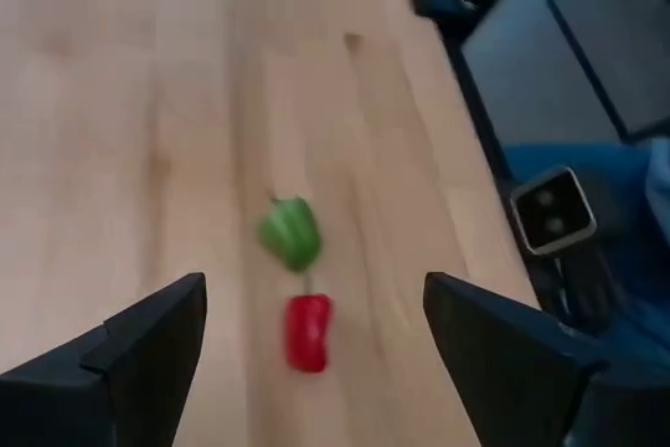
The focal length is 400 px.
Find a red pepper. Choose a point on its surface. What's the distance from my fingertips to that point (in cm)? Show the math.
Where the fingertips would meet: pixel (316, 298), depth ~ 11.0 cm
Red pepper: pixel (309, 308), depth ~ 18.4 cm
Forward = object depth - fingertip depth = 18.4 - 11.0 = 7.4 cm
Right of the fingertips ~ 0.4 cm
Down from the fingertips ~ 1.8 cm
Distance = sqrt(forward**2 + right**2 + down**2) = sqrt(7.4**2 + 0.4**2 + 1.8**2) = 7.6 cm
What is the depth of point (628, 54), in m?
1.897
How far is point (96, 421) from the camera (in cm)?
5.6
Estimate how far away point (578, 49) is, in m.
1.822
